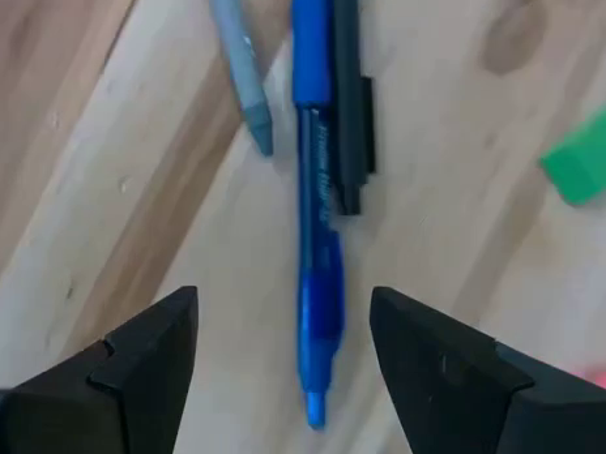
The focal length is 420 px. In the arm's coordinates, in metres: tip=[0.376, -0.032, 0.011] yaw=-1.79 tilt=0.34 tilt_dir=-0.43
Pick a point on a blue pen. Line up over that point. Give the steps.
Blue pen: at (315, 218)
Where the gripper would land: (280, 293)
Offset right in the image ≈ 0.009 m
Offset up in the image ≈ 0.024 m
Image right, in the arm's axes = (cos(yaw), sin(yaw)) = (cos(-1.79), sin(-1.79)) = (-0.217, -0.976)
Image up, in the arm's axes = (-sin(yaw), cos(yaw)) = (0.976, -0.217)
Move = offset right · image right + offset up · image up = 0.009 · (-0.217, -0.976) + 0.024 · (0.976, -0.217) = (0.021, -0.014) m
Goal = tip + move = (0.376, -0.032) + (0.021, -0.014) = (0.397, -0.046) m
Length of the move = √(0.021² + (-0.014)²) = 0.025 m
Lined up before moving (within 0.02 m)? 0.025 ≥ 0.02, so no
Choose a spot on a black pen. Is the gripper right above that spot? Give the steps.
Black pen: at (354, 115)
Where the gripper would land: (280, 293)
Offset right in the image ≈ 0.021 m
Offset up in the image ≈ 0.054 m
Image right, in the arm's axes = (cos(yaw), sin(yaw)) = (cos(-1.79), sin(-1.79)) = (-0.217, -0.976)
Image up, in the arm's axes = (-sin(yaw), cos(yaw)) = (0.976, -0.217)
Move = offset right · image right + offset up · image up = 0.021 · (-0.217, -0.976) + 0.054 · (0.976, -0.217) = (0.048, -0.032) m
Goal = tip + move = (0.376, -0.032) + (0.048, -0.032) = (0.424, -0.064) m
Length of the move = √(0.048² + (-0.032)²) = 0.058 m
Lined up (within 0.02 m)? 0.058 ≥ 0.02, so no
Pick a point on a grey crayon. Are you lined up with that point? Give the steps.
Grey crayon: at (240, 67)
Where the gripper would land: (280, 293)
Offset right in the image ≈ -0.012 m
Offset up in the image ≈ 0.069 m
Image right, in the arm's axes = (cos(yaw), sin(yaw)) = (cos(-1.79), sin(-1.79)) = (-0.217, -0.976)
Image up, in the arm's axes = (-sin(yaw), cos(yaw)) = (0.976, -0.217)
Move = offset right · image right + offset up · image up = -0.012 · (-0.217, -0.976) + 0.069 · (0.976, -0.217) = (0.070, -0.003) m
Goal = tip + move = (0.376, -0.032) + (0.070, -0.003) = (0.446, -0.035) m
Length of the move = √(0.070² + (-0.003)²) = 0.070 m
Lined up (within 0.02 m)? 0.070 ≥ 0.02, so no
